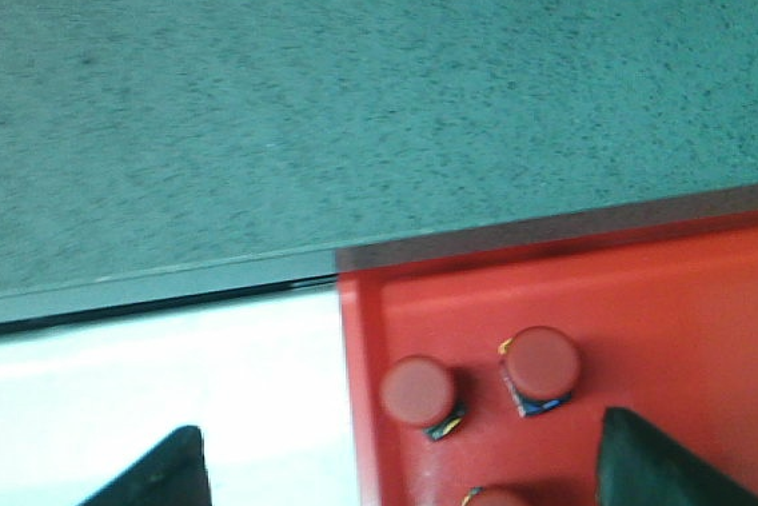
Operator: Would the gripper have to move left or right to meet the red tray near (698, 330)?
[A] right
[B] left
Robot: [A]
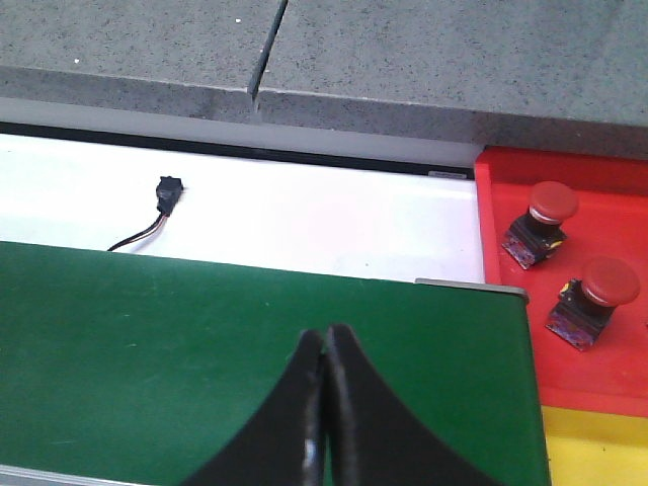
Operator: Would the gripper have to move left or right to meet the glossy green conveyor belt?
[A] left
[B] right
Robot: [A]
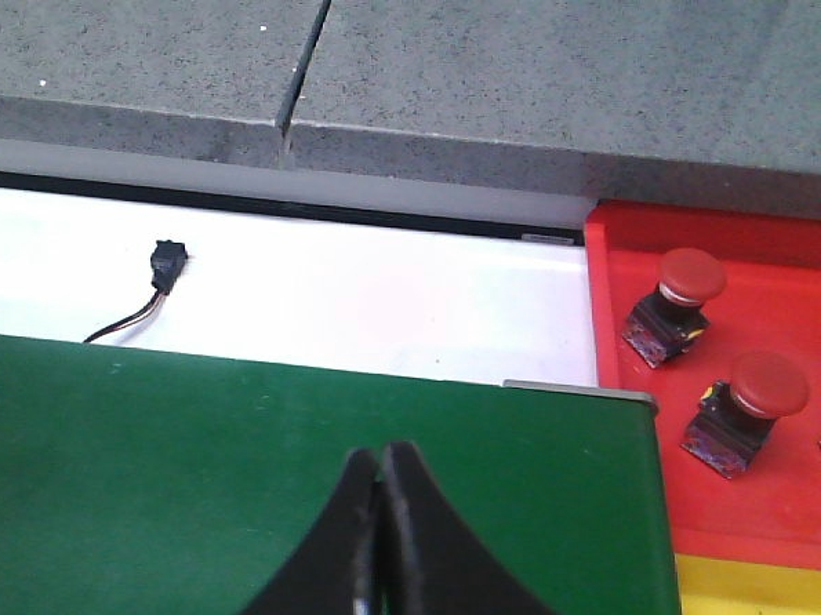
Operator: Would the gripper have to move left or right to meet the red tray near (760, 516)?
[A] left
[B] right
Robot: [B]
